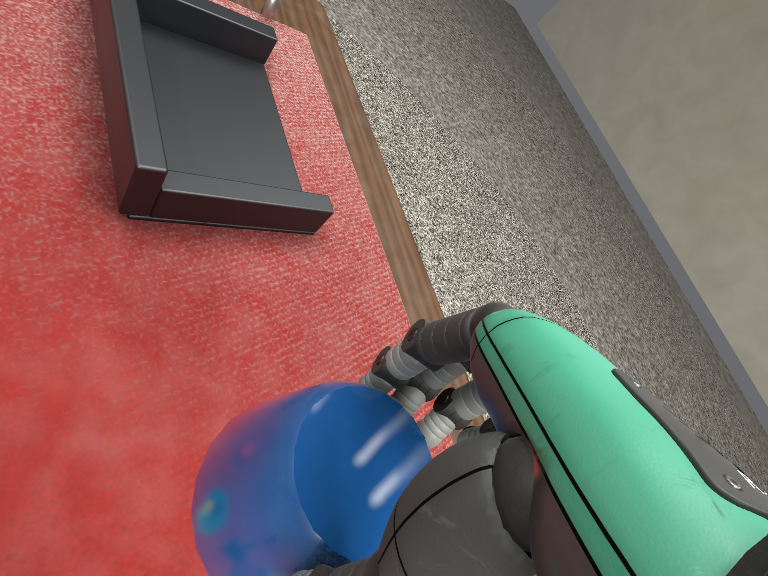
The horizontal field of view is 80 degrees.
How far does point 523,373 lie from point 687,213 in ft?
20.828

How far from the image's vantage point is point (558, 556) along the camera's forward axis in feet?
0.242

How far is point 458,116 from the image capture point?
3365 millimetres

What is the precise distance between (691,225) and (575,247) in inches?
107.00

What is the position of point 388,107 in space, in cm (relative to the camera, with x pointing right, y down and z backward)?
(2.7, -110.3, -277.5)

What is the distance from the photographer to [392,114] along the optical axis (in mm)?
2765

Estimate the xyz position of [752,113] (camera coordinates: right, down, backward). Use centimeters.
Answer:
(394.9, -187.0, -486.8)

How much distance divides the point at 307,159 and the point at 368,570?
2.224 ft

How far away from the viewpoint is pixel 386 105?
2.771m

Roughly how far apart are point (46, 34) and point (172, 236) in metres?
0.290

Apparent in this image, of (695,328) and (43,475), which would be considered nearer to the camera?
(43,475)

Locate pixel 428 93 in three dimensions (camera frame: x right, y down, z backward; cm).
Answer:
(31.6, -138.3, -322.9)

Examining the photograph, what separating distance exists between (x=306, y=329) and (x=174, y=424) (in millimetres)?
190

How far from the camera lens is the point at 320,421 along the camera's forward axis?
0.558ft

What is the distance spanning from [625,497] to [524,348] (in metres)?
0.044

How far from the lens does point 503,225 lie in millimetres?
2984

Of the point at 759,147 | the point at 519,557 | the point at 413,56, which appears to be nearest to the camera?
the point at 519,557

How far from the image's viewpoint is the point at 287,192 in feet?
1.896

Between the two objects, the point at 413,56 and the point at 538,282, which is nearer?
the point at 538,282

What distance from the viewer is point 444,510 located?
0.305 ft

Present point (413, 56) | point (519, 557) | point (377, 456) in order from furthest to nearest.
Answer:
1. point (413, 56)
2. point (377, 456)
3. point (519, 557)

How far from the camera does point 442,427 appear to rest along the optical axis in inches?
8.07

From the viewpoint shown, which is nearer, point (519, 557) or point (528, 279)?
point (519, 557)
